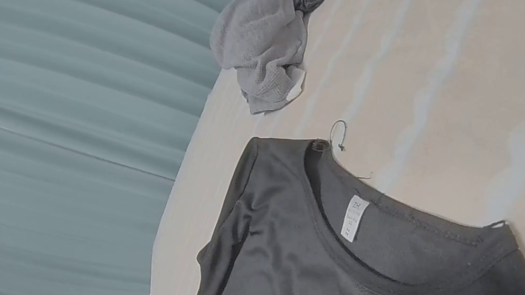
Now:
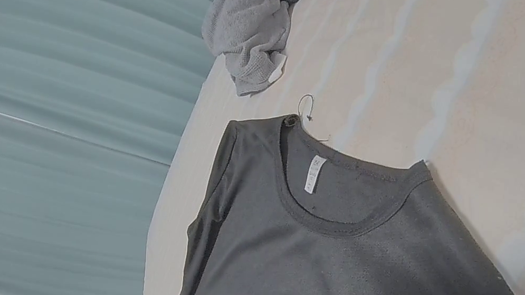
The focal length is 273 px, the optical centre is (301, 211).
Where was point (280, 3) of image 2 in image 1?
[295, 13]
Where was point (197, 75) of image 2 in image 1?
[201, 86]
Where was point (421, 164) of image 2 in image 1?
[502, 227]
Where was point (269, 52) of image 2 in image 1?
[286, 67]
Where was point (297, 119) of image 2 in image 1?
[327, 145]
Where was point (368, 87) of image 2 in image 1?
[418, 117]
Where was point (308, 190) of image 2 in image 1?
[347, 236]
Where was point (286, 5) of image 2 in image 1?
[301, 14]
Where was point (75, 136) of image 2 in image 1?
[78, 149]
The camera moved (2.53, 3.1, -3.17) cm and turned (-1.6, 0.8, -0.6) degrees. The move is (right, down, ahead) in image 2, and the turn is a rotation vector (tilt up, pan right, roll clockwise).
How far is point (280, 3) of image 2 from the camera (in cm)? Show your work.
Same point in image 1: (295, 13)
Lens distortion: too large to triangulate
Estimated depth ≈ 41.2 cm
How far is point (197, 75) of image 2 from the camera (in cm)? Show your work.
Same point in image 1: (201, 86)
Lens distortion: too large to triangulate
Estimated depth ≈ 139.6 cm
